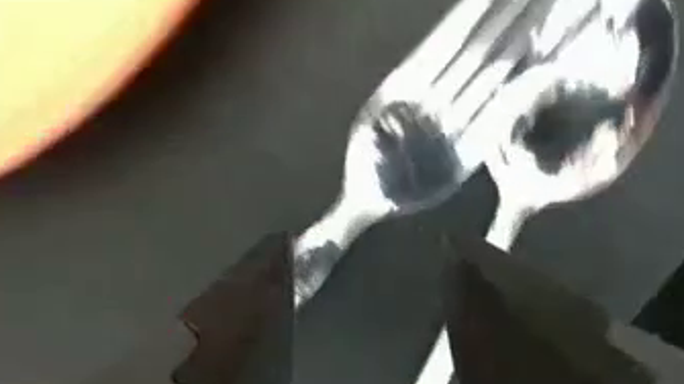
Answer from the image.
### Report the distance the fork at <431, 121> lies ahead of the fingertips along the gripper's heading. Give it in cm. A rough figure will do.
5 cm

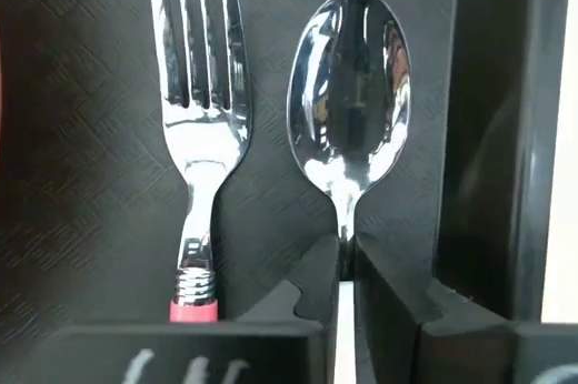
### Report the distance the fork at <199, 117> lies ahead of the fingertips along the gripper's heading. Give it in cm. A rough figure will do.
1 cm

